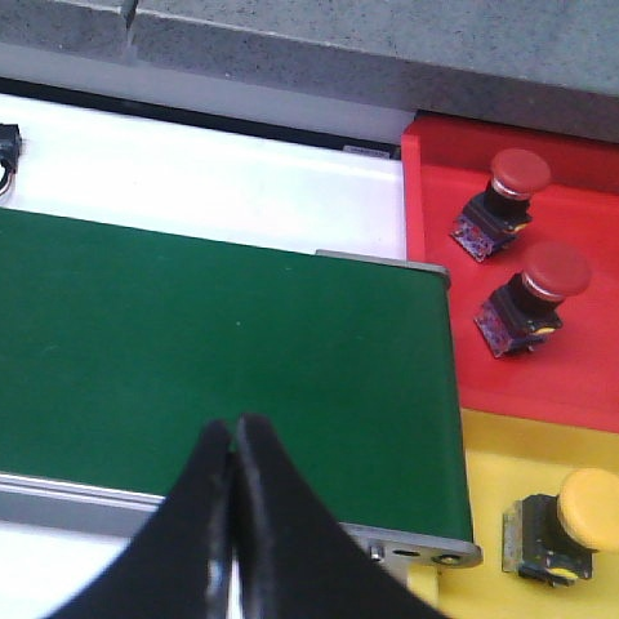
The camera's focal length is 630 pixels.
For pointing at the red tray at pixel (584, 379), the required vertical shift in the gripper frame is down.
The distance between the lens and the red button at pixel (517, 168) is 0.409 metres.
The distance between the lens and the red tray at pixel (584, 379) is 0.409 metres.
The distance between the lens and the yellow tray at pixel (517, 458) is 0.373 metres.
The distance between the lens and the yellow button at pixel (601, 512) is 0.280 metres.
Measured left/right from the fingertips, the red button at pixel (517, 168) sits 0.177 metres to the right.
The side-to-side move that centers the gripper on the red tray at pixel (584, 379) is 0.220 metres to the right.
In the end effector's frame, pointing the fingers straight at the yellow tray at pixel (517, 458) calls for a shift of 0.162 metres to the right and 0.149 metres down.
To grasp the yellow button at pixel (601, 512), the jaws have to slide right.
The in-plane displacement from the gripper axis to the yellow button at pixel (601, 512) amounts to 0.158 metres to the right and 0.117 metres down.
